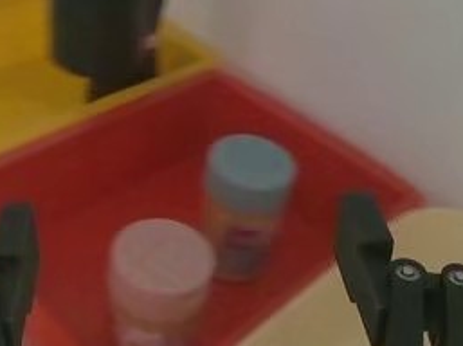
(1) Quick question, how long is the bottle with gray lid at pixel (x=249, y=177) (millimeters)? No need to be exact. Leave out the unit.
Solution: 88
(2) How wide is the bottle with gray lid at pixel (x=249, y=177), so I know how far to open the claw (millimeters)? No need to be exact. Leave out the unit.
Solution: 44
